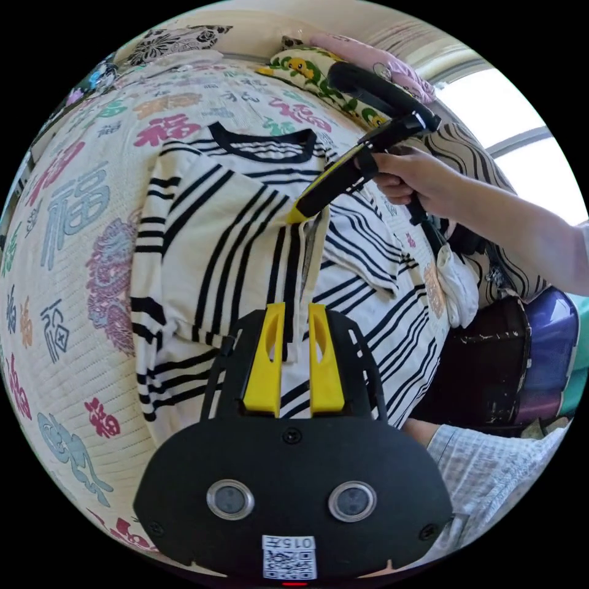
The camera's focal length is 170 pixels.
Operator: What's the distance to point (208, 342) from the camera position? I need it in centimeters. Roughly is fine. Use a full sentence.
Robot: In camera coordinates, point (208, 342) has a depth of 14 cm.
Operator: Judge whether point (300, 332) lies more than 31 cm away from the camera. True or false?
Robot: false
Operator: Which one is less deep in the scene, point (175, 331) or point (380, 429)? Use a full sentence.
Robot: The nearer to the camera, of point (175, 331) and point (380, 429), is point (380, 429).
Operator: In this image, is point (273, 277) over 7 cm away from the camera? True or false?
Robot: true
Operator: does point (392, 340) exceed 40 cm in distance from the camera
True or false?
Robot: false
Operator: depth from camera for point (272, 367)
I need it in centimeters. Roughly is fine. Use a full sentence.
Robot: In camera coordinates, point (272, 367) has a depth of 8 cm.
